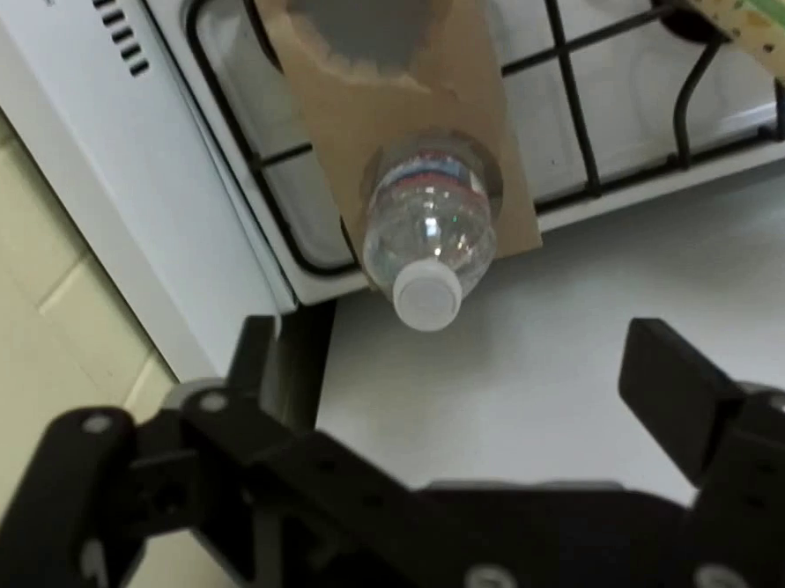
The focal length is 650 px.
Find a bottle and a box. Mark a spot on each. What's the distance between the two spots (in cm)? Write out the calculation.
Bottle: at (430, 227), depth ≈ 30.3 cm
Box: at (403, 99), depth ≈ 34.8 cm
Gap in the image plane ≈ 7.2 cm
Depth gap = 34.8 - 30.3 = 4.5 cm
Distance = √(gap in the image plane² + depth gap²) = √(7.2² + 4.5²) = 8.5 cm
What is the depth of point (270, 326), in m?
0.149
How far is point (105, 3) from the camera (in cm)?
40.8
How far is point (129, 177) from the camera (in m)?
0.406
